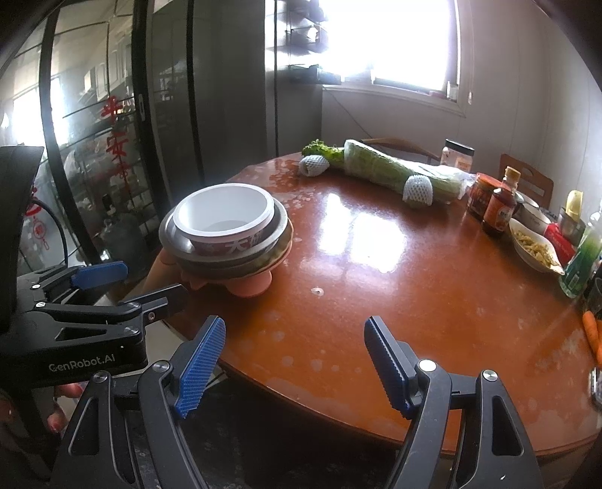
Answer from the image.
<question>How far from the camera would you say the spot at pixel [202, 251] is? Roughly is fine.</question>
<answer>About 21 centimetres</answer>
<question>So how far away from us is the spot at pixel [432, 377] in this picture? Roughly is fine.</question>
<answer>About 6 centimetres</answer>
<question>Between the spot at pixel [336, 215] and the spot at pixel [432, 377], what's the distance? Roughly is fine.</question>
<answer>About 34 centimetres</answer>
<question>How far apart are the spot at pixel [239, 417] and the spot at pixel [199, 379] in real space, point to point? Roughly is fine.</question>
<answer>About 24 centimetres</answer>
